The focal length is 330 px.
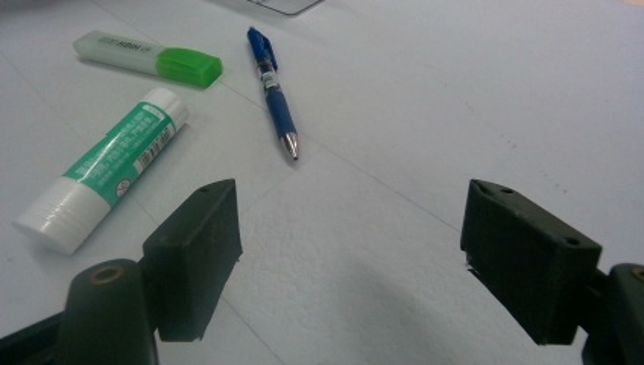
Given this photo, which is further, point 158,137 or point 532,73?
point 532,73

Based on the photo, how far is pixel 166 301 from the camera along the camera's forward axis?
66 mm

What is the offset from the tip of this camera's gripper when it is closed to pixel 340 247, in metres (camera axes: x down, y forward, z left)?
(0.023, 0.039, 0.000)

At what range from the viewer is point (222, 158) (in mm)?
187

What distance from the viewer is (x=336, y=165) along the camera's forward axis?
0.182m

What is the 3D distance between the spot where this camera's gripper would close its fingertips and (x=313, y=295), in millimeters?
50

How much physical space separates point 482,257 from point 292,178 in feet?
0.352

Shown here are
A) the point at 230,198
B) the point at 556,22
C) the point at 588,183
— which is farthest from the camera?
the point at 556,22

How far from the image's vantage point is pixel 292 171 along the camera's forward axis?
0.180 m

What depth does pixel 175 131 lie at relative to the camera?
19.0 centimetres

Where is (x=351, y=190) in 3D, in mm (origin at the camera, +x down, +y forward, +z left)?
(5, 171, -16)

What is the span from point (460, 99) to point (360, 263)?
13.4cm

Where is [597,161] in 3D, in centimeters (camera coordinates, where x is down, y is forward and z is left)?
(-1.1, 17.9, -15.1)

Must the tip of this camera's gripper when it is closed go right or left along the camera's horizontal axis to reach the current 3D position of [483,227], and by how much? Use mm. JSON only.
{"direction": "right", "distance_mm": 34}

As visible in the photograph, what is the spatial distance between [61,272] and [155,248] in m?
0.122

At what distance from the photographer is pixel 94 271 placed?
6.2 cm

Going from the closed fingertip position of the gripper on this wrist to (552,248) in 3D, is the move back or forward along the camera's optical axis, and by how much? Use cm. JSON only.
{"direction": "back", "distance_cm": 4.6}

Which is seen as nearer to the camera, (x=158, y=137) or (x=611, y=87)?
(x=158, y=137)

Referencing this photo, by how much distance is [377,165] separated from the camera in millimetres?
181

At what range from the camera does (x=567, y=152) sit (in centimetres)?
18.4

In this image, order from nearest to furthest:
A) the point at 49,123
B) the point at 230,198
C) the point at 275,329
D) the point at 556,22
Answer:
the point at 230,198, the point at 275,329, the point at 49,123, the point at 556,22

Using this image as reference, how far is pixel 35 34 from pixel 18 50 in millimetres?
29

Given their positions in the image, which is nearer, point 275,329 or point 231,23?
point 275,329

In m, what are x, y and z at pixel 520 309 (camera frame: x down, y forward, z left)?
(0.030, 0.076, -0.046)

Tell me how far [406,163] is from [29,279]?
0.187 metres

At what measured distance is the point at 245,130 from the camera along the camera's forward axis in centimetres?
20.1

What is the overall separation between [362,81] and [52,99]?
0.704 feet
